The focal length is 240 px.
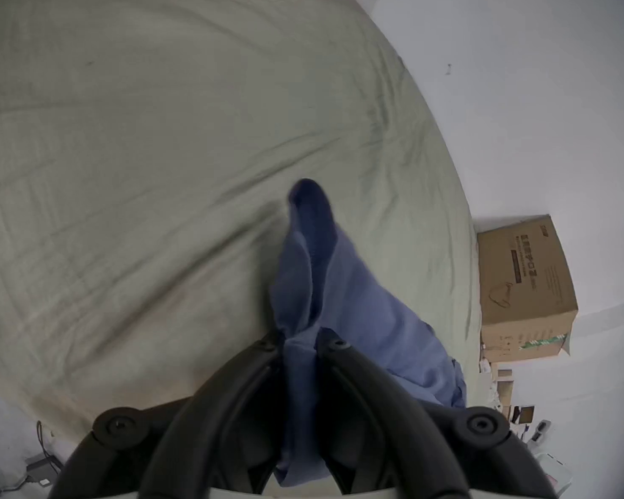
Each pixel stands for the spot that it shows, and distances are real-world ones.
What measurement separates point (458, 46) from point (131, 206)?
3.730 ft

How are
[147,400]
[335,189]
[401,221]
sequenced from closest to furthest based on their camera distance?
[147,400]
[335,189]
[401,221]

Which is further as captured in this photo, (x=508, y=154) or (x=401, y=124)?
(x=508, y=154)

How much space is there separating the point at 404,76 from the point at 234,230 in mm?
797

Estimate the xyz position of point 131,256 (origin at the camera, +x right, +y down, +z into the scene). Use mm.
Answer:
(-70, 4, 77)

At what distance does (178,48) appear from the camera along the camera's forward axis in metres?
0.095

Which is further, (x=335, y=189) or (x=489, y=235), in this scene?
(x=489, y=235)

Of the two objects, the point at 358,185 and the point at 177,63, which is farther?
the point at 358,185

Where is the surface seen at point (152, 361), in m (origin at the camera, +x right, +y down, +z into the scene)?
(-0.062, 0.046, 0.075)

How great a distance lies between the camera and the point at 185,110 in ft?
0.326

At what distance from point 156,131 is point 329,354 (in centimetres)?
12.2

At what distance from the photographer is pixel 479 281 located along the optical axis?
951 millimetres

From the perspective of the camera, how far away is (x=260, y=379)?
72 mm

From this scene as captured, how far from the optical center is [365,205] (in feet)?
0.712

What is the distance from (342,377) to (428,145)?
63.2 cm

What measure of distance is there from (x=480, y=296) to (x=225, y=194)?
1.262 meters

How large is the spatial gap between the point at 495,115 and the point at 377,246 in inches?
42.07

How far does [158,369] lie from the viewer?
7.6cm

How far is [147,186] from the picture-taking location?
84mm

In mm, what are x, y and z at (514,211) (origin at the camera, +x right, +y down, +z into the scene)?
(1133, -186, 1031)

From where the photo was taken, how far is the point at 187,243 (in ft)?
0.315

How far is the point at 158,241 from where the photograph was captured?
86 millimetres

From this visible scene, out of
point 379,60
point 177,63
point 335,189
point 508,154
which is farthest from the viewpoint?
point 508,154
